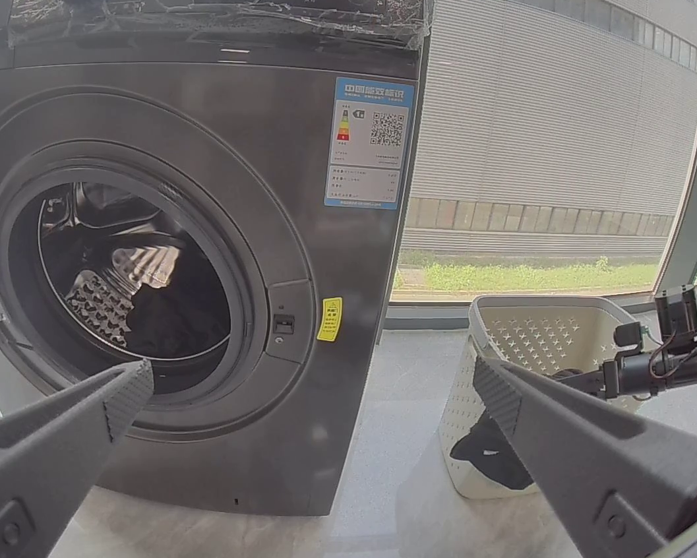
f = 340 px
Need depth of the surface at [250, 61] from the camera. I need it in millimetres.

~222 mm.

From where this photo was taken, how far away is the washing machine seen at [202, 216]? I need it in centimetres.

~29.1 cm.

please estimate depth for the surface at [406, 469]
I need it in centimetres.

~72.6 cm.

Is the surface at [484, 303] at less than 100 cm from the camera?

Yes.

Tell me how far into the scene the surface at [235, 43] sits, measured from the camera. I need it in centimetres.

~21.1 cm.

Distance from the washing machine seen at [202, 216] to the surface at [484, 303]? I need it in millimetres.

~580 mm.

